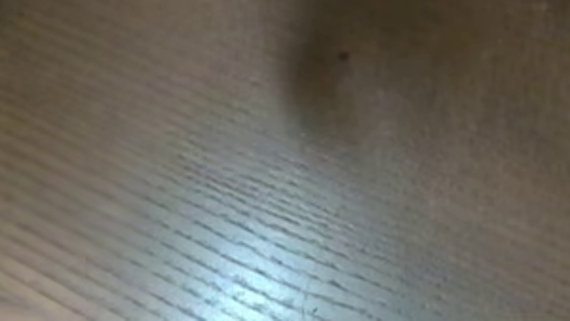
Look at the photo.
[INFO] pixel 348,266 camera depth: 20.8cm
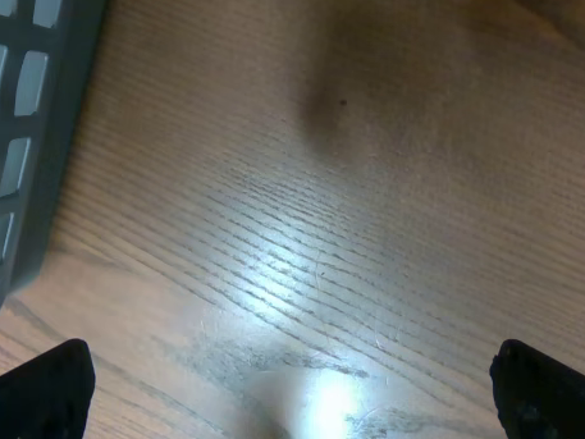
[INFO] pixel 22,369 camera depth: 7.8cm
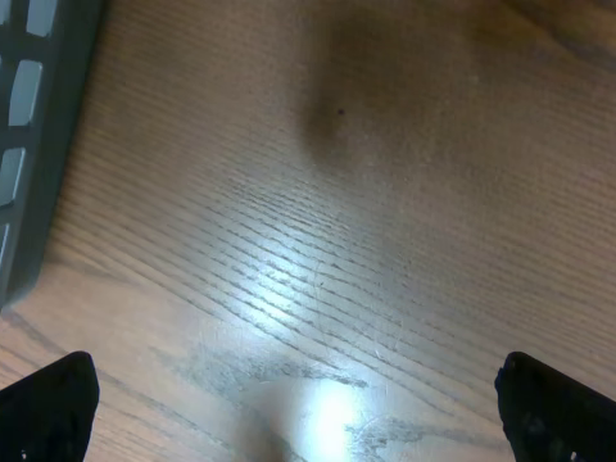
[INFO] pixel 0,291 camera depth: 19.5cm
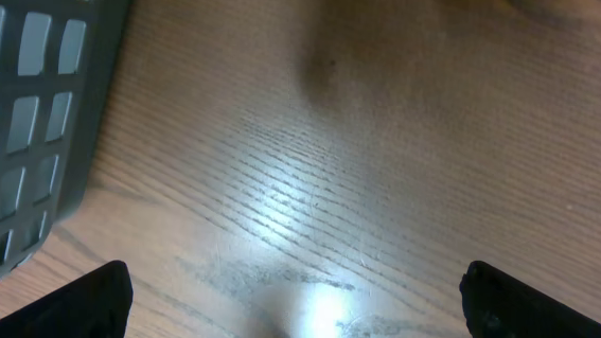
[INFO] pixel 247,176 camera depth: 21.8cm
